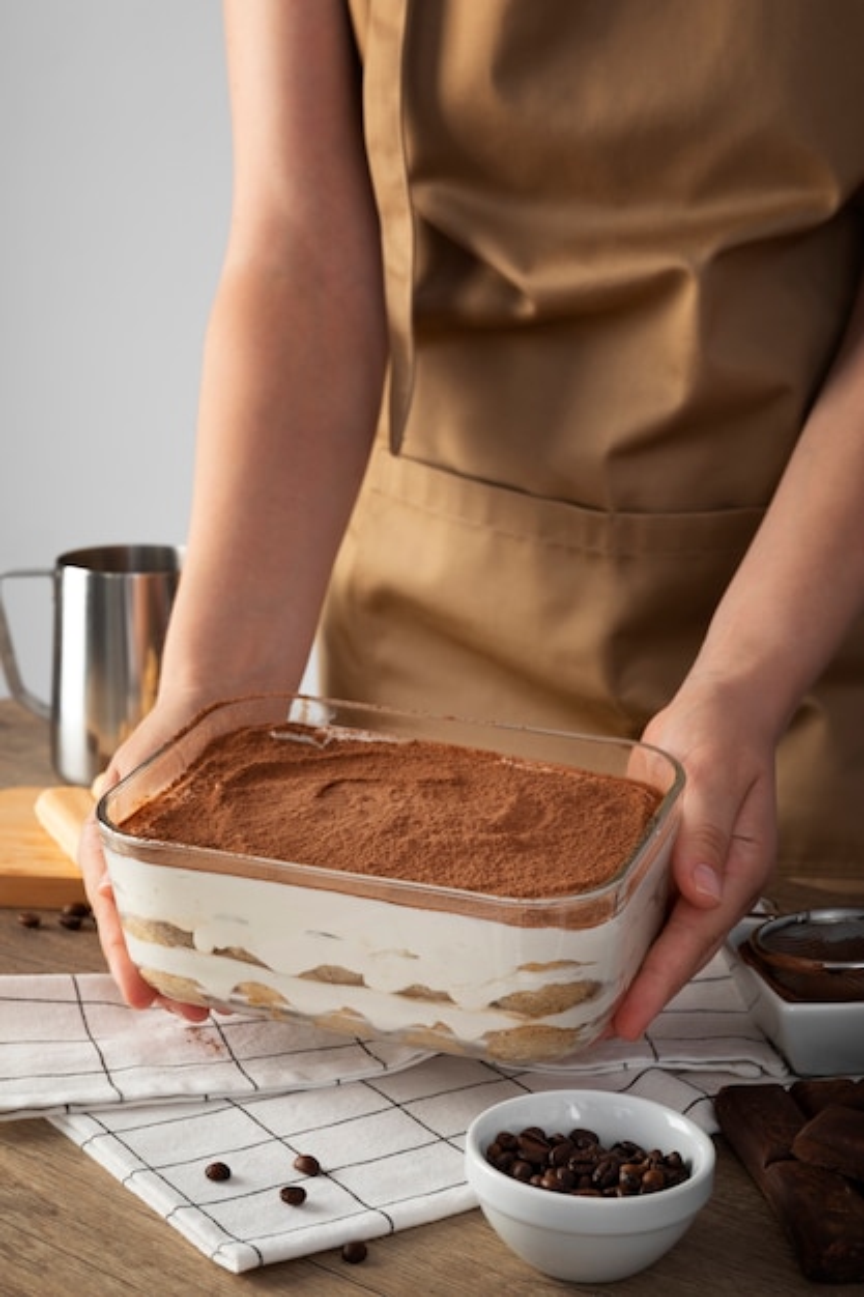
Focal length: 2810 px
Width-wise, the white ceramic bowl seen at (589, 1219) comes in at 8.6cm.
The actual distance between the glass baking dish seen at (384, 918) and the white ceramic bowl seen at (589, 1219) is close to 14.6cm.
